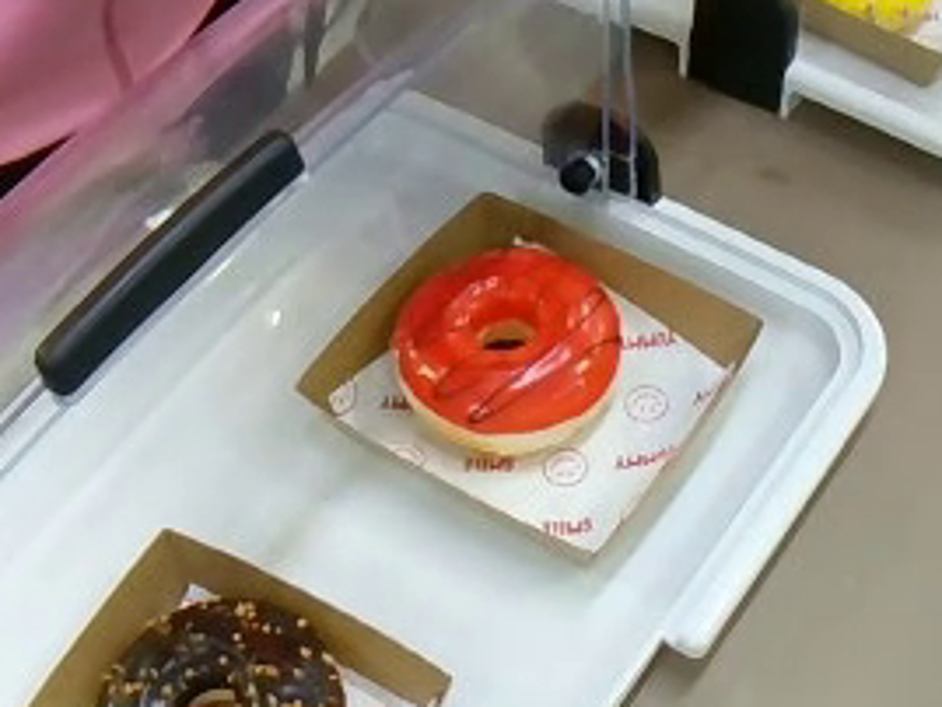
Query: Which way across the photo must the chocolate donut at (x=236, y=666) be dragged so that it reaches the red donut at (x=509, y=341)? Answer right or left.
Result: right
Query: Is the width of the red donut at (x=509, y=341) smaller than 4 centimeters? Write 1 for yes and 0 for no.
Result: 0
Query: With respect to the picture, does the red donut at (x=509, y=341) head down or up to reach the chocolate donut at (x=236, y=666)?
Result: down
